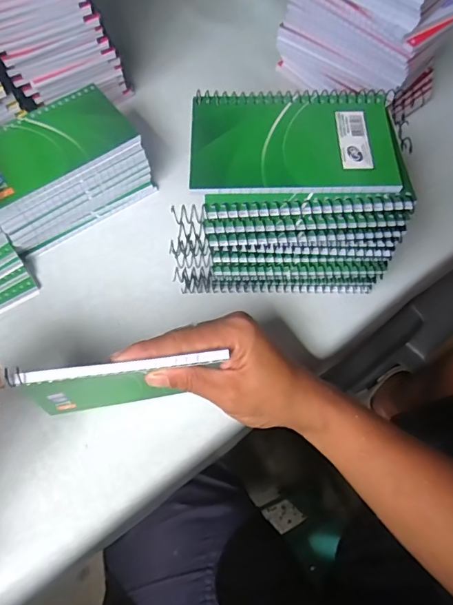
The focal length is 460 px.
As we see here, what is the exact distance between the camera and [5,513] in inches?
12.11

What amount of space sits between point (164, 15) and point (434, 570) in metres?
0.597

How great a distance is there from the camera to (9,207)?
349 millimetres

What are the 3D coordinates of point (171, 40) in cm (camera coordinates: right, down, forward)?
(-6.3, -29.7, 51.9)

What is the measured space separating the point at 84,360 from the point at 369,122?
0.268 metres

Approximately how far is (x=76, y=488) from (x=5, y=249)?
0.644ft

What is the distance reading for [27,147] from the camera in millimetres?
370

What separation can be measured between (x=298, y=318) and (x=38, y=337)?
205 millimetres

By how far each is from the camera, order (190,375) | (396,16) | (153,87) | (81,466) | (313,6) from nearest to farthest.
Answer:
1. (190,375)
2. (81,466)
3. (396,16)
4. (313,6)
5. (153,87)

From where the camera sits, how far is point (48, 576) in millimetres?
298

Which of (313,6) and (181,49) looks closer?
(313,6)

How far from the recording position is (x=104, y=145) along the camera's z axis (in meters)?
0.371

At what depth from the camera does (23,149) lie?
0.369 meters

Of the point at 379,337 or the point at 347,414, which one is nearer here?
the point at 347,414

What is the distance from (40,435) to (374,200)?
0.918 ft

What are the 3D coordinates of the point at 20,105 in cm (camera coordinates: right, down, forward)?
(-18.3, -17.5, 40.5)

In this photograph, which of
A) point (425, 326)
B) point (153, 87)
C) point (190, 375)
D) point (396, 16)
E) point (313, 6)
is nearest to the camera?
point (190, 375)

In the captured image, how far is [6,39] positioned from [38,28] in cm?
2.6

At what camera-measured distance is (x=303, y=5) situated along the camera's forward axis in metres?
0.410

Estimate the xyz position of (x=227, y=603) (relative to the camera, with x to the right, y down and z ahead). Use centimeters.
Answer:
(0.1, 25.9, 39.2)

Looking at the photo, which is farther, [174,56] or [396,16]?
[174,56]

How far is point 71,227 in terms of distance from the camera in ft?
1.305

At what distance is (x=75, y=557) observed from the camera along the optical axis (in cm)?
30.5
